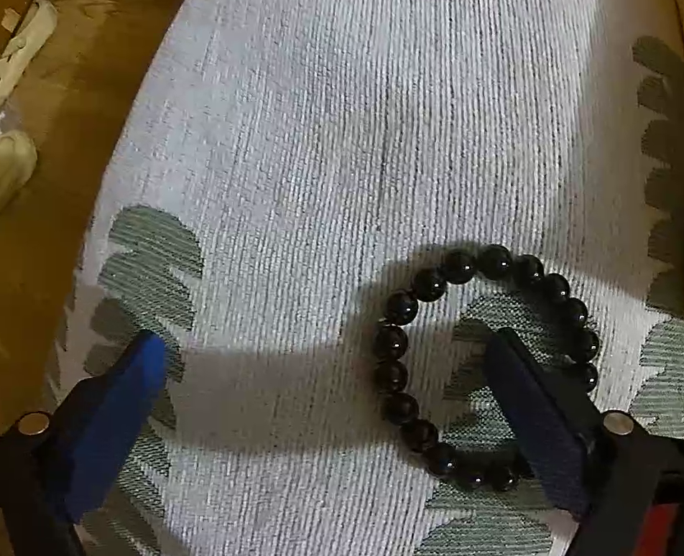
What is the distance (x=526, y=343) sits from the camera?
119 millimetres

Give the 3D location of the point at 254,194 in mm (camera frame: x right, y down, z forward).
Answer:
(-27, -26, 134)

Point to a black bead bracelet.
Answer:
[388,342]

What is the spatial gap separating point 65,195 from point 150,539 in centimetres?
63.6

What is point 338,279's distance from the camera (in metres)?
0.127

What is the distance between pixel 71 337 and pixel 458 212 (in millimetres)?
147

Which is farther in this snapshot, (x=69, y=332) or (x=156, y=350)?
(x=69, y=332)

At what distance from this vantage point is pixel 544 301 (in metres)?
0.118

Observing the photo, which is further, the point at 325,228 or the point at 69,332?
the point at 69,332

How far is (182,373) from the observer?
0.430ft

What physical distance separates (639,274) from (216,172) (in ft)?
0.462

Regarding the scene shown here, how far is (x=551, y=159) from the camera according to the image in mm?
120

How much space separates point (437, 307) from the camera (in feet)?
0.402

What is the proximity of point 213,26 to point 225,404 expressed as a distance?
13.8 cm

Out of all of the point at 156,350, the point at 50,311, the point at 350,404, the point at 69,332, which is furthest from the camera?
the point at 50,311

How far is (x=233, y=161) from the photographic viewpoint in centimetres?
13.7

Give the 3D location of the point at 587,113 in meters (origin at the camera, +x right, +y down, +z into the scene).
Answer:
(0.079, -0.049, 0.119)

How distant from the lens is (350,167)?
12.9 cm
